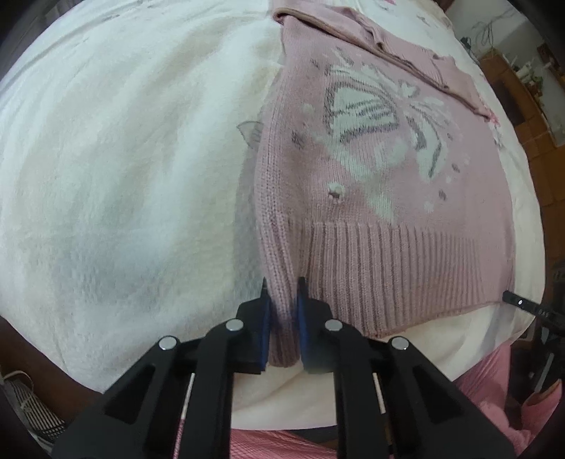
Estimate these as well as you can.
What's the distance from my viewpoint to the point at (172,147)?
~112 mm
How far back is the point at (325,147) relative to the point at (183,262), as seen by the camera?
~35 mm
Tell me the distance from the camera to the point at (155,132).
~110 mm
How far away from the viewer does the point at (126,156) sit?
~102 mm
Give the 3D distance separating the point at (155,132) and the point at (265,257).
~105 mm
Find the distance between the point at (265,257) and the camera.
~105 mm
Judging from the image, how far is the point at (172,147) from the point at (183,262)?
~69 mm
